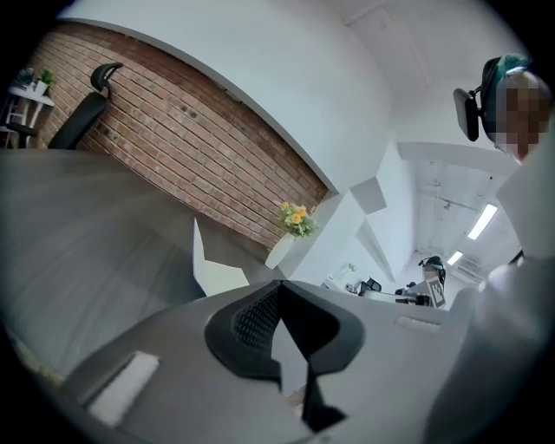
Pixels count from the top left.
Tell me the distance from the viewpoint to the notebook at column 212, row 271.
=> 35.1cm
What's the range from the camera to the brick wall at column 199, row 148?
=> 59.9cm
camera to pixel column 173, row 206 distance pls
=> 52.2cm
Camera distance of pixel column 382, row 147?
=> 78.1cm
